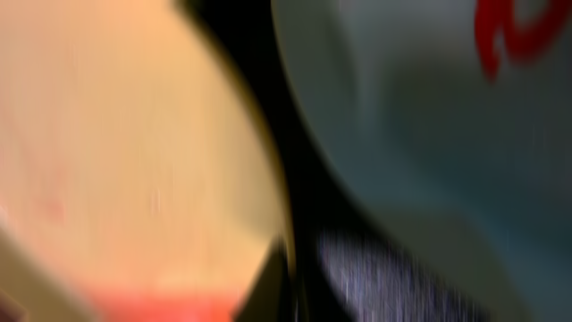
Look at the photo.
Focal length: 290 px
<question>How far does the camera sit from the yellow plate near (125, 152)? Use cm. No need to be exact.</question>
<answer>Approx. 13 cm</answer>
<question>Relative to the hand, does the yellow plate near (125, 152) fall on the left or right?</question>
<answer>Left</answer>
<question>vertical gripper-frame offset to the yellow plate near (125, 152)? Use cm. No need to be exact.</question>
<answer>2 cm up</answer>
